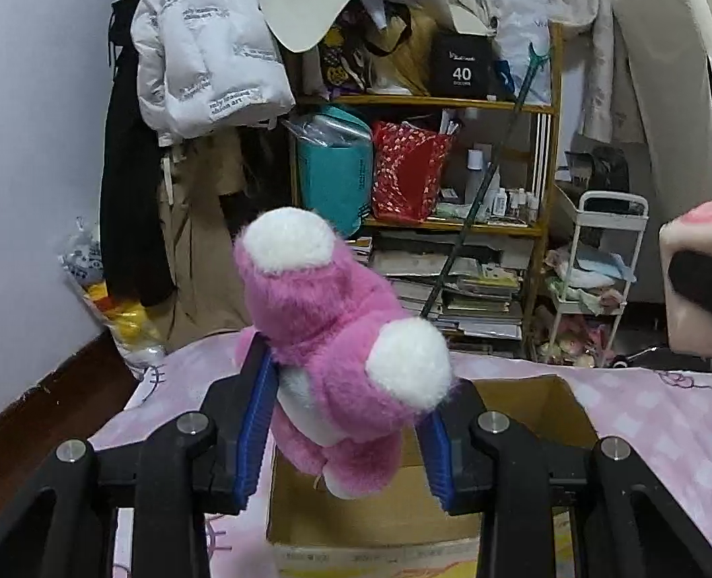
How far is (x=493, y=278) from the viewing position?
44.78 inches

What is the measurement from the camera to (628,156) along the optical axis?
3.541 ft

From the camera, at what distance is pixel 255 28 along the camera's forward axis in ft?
2.293

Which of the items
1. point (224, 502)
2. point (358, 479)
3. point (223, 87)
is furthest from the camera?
point (223, 87)

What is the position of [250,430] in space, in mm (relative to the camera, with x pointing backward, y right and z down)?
(-81, -22, 30)

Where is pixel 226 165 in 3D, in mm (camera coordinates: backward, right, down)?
(-1037, -347, -326)

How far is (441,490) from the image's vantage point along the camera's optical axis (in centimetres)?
7.7

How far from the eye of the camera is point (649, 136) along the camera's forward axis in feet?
2.947

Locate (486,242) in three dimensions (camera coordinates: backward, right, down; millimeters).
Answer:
(-1147, 374, -127)

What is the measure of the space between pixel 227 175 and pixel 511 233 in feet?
2.546

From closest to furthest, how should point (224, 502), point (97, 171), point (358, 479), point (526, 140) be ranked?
point (224, 502) < point (358, 479) < point (97, 171) < point (526, 140)

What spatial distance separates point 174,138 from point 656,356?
4.816 feet

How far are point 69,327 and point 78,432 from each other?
32.7 cm

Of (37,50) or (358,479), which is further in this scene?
(37,50)

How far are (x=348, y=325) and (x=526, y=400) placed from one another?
316 mm

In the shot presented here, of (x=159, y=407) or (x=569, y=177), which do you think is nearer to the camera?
(x=159, y=407)

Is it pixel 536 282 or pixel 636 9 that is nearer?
pixel 636 9

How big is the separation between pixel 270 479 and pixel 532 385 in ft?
0.854

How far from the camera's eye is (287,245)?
0.092 metres

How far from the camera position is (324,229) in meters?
0.098

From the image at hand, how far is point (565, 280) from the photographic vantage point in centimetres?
93.2

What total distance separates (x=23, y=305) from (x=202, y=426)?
114.8cm

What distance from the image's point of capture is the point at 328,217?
106.1cm
